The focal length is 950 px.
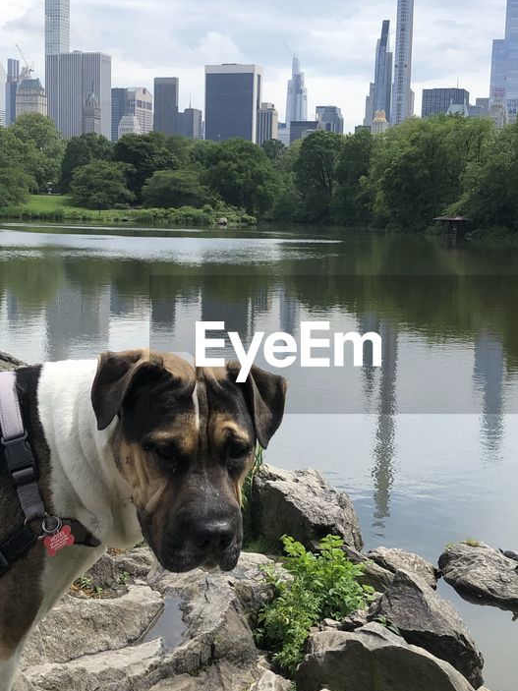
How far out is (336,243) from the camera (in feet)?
253

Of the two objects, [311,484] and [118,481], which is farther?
[311,484]

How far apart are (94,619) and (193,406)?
3.64 meters

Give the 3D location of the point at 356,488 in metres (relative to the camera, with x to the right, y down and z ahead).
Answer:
(1.31, 1.91, 12.69)

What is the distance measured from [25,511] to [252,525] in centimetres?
687

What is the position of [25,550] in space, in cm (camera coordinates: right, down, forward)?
(-81, 71, 330)

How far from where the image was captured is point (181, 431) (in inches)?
127

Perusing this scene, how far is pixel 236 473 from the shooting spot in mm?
3372

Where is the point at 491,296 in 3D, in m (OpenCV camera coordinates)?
(8.64, -1.82, 34.85)

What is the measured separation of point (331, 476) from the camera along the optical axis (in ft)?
43.1

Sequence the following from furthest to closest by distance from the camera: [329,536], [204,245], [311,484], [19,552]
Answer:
[204,245] → [311,484] → [329,536] → [19,552]

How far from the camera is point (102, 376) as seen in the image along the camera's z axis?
3.27 meters

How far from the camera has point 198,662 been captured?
6262mm

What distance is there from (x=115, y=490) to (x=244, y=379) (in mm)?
615

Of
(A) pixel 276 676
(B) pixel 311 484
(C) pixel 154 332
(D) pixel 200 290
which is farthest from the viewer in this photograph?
(D) pixel 200 290

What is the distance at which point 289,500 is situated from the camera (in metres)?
9.77

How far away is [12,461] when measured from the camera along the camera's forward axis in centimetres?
331

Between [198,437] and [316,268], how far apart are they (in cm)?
4360

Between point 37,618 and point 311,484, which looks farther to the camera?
point 311,484

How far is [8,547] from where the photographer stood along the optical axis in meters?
3.29

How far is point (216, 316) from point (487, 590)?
18.3m

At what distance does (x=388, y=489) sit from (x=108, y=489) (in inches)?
383

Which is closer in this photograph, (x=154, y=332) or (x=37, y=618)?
(x=37, y=618)
